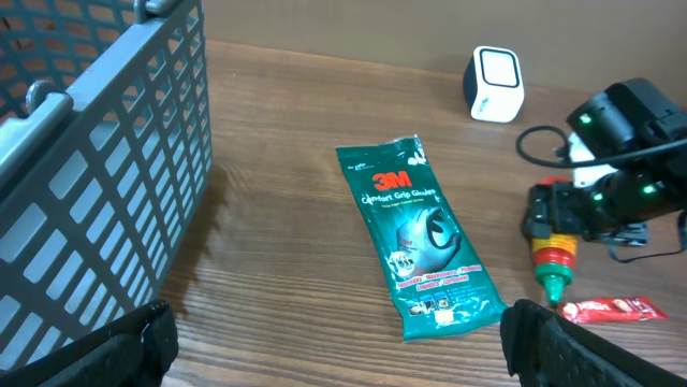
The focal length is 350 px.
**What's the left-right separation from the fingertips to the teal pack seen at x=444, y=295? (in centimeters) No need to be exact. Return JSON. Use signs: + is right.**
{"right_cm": 11}

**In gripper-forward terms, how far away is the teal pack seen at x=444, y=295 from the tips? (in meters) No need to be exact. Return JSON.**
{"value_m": 0.23}

